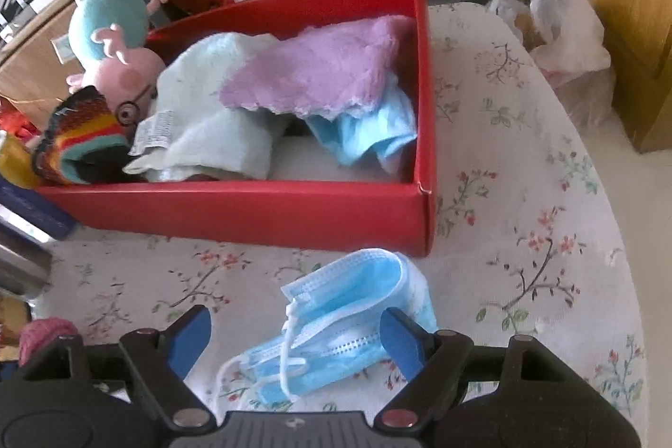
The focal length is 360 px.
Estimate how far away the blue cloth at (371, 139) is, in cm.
17.0
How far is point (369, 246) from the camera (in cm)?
17.5
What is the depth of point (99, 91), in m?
0.23
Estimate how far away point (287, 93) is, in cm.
17.4
